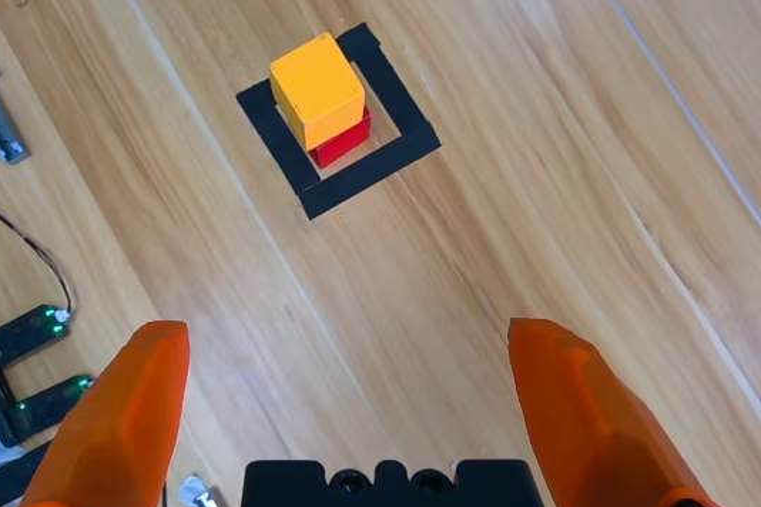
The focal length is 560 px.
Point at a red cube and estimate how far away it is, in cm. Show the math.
Location: (342, 141)
Edges: (316, 162), (371, 119)
Size in the image = sqrt((371 - 316)^2 + (162 - 119)^2) = 70 px
Actual size ≈ 4.4 cm
Depth = focal length * actual size / size in the image = 560 * 4.4 / 70 = 35.2 cm
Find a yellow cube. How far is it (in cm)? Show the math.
Location: (317, 86)
Edges: (294, 48), (341, 131)
Size in the image = sqrt((341 - 294)^2 + (131 - 48)^2) = 95 px
Actual size ≈ 5.1 cm
Depth = focal length * actual size / size in the image = 560 * 5.1 / 95 = 30.1 cm
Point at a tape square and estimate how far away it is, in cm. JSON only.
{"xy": [364, 181], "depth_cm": 37.6}
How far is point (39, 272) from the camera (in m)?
0.377
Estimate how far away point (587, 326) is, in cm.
36.5
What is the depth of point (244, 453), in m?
0.365
